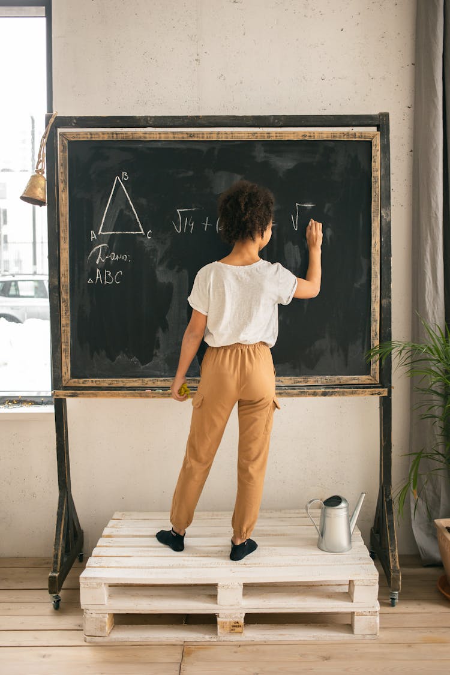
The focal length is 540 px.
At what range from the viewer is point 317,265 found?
211 cm

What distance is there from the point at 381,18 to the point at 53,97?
1.50 m

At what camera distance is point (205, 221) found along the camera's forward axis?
216 centimetres

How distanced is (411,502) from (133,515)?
1.29 m

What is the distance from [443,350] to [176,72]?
1.66m

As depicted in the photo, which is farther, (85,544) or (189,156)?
(85,544)

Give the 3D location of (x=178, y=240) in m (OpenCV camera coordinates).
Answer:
(-0.19, -0.39, 2.17)

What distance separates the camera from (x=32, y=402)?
263 centimetres

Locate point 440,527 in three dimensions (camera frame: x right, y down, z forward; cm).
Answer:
(89, 78, 221)

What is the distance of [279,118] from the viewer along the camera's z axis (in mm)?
2086

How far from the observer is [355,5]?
7.80ft

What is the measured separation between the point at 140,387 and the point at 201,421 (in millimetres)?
352

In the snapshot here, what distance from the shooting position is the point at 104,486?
2545 millimetres

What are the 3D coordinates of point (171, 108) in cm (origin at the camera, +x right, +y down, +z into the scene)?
(-24, -102, 239)

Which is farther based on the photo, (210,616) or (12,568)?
(12,568)

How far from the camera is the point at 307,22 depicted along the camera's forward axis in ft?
7.78

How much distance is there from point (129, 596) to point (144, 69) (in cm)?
218

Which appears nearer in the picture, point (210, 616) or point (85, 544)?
point (210, 616)

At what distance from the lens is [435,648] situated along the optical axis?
1882 mm

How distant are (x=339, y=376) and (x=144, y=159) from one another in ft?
3.87

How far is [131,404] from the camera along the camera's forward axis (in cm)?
252
